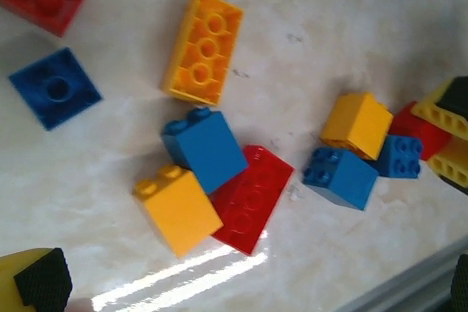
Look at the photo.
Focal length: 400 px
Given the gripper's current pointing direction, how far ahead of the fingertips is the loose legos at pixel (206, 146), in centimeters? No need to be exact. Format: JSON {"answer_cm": 13}
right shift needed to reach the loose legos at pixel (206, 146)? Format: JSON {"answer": false}
